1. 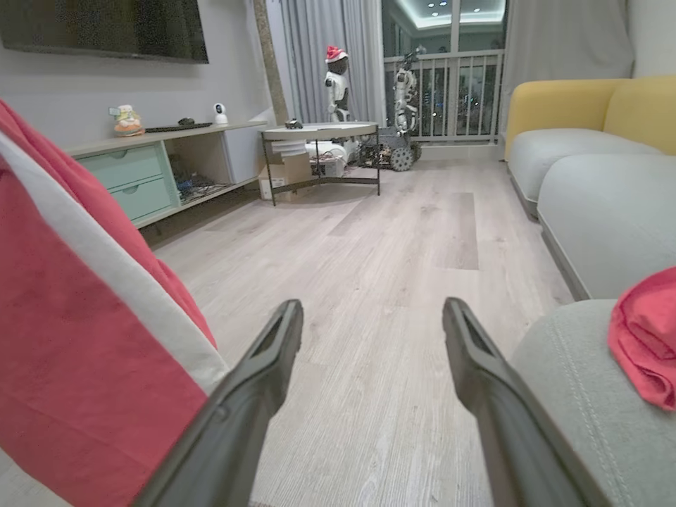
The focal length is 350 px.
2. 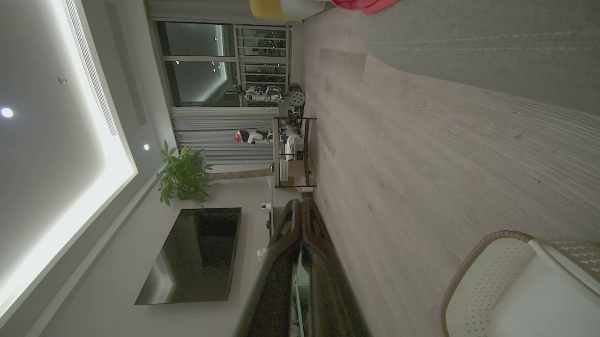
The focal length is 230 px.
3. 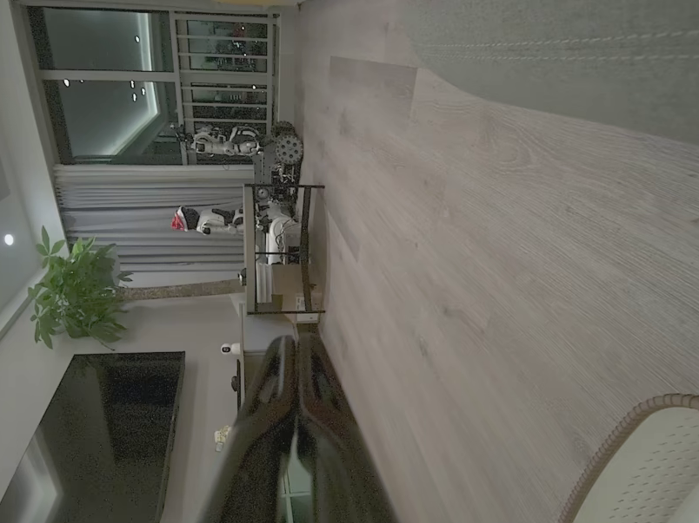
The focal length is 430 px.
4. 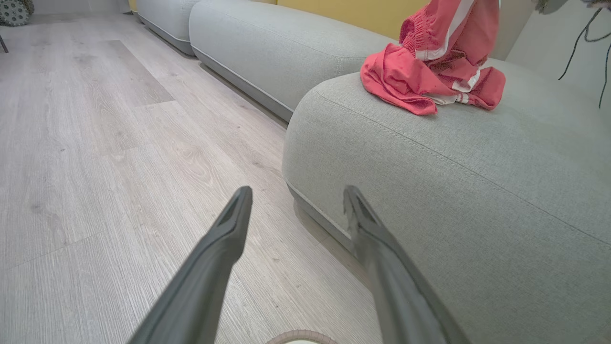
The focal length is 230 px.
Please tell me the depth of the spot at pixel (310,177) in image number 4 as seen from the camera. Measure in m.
0.49 metres

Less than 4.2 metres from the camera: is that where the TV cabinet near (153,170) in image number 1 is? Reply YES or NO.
YES

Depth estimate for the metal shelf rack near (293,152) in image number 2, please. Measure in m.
3.18 metres

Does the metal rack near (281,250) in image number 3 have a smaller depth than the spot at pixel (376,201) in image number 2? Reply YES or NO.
NO

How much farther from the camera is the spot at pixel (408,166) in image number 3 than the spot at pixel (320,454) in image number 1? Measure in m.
0.65 metres

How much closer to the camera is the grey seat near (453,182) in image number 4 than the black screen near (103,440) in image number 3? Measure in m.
1.98 metres

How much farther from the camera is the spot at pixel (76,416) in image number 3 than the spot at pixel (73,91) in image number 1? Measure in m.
0.68 metres

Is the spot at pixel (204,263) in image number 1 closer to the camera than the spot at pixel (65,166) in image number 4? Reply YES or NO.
NO

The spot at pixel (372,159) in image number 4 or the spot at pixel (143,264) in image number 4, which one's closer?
The spot at pixel (372,159) in image number 4

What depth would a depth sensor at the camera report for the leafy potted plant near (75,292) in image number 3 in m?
3.40 metres

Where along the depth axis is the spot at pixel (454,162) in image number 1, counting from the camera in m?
3.51 metres

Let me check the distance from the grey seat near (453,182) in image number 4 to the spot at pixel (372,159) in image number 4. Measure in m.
0.12 metres

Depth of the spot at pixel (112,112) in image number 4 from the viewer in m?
0.93 metres

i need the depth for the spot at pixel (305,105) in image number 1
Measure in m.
3.84 metres

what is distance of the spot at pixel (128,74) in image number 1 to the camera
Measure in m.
2.02 metres

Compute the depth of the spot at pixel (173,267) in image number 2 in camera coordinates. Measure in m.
2.38 metres

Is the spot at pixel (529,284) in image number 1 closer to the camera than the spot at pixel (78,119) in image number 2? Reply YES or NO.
YES

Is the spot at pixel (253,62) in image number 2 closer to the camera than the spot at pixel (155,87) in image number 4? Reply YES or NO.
NO

